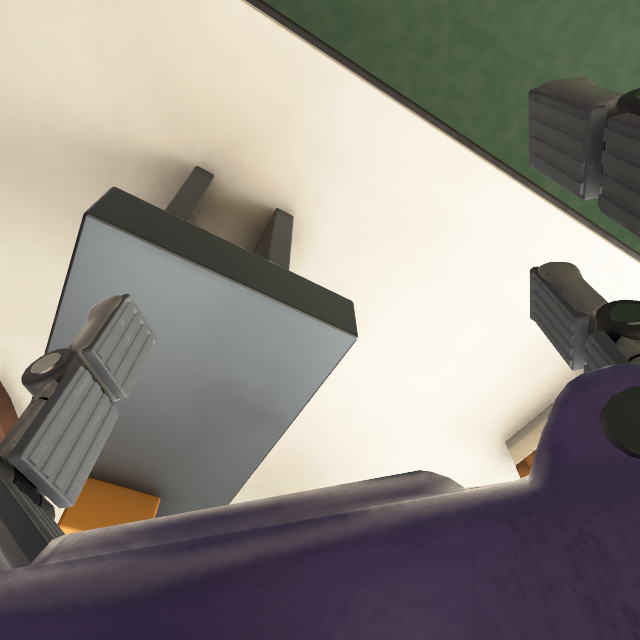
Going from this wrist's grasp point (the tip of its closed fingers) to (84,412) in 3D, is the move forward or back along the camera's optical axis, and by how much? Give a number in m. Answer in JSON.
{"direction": "back", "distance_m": 0.030}

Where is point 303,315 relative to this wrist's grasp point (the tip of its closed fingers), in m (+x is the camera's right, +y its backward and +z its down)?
(-0.009, -0.061, 0.014)

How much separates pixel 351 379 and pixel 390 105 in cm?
28.8

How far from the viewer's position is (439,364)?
0.502 m

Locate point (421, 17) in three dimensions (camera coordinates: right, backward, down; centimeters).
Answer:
(24.6, -108.8, -73.3)

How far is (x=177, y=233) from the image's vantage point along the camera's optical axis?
20.1 cm

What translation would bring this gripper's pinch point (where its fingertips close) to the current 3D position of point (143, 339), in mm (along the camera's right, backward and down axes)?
(-61, -5, 23)

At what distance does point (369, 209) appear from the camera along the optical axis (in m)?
0.396

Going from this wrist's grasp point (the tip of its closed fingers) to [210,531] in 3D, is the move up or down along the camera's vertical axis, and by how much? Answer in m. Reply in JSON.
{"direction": "down", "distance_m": 0.036}

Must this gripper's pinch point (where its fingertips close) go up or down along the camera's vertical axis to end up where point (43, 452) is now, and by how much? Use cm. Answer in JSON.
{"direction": "down", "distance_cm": 4.6}

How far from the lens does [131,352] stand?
0.466ft

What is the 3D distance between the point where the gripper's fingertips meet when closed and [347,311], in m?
0.085

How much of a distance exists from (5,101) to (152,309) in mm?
268

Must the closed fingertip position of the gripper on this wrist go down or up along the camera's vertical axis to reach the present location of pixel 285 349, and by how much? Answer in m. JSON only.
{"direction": "down", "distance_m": 0.031}

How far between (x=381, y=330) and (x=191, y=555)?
44.6cm

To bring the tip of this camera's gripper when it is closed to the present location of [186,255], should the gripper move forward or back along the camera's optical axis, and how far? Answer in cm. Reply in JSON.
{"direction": "forward", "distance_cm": 4.5}

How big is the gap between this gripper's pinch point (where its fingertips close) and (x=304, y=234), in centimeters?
27.0

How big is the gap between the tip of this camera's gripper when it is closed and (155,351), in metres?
0.114

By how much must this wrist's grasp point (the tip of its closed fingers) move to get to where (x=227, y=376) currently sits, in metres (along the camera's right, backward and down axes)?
(-0.049, -0.083, 0.045)

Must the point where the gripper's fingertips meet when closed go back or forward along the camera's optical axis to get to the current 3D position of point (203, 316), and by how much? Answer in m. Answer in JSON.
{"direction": "forward", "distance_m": 0.061}
